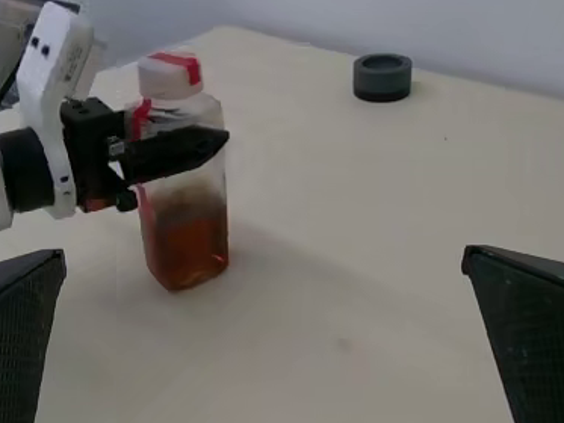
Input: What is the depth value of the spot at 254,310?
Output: 396 mm
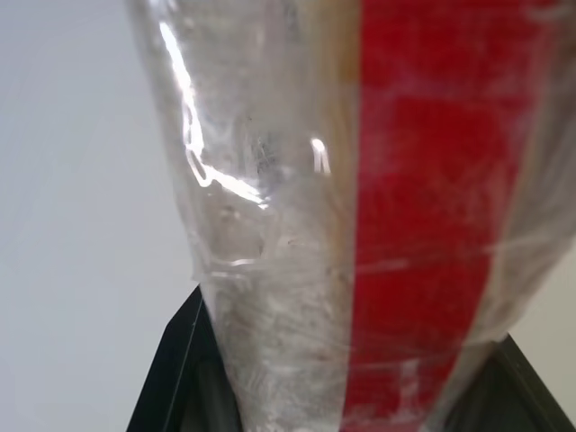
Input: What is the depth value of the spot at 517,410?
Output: 66 mm
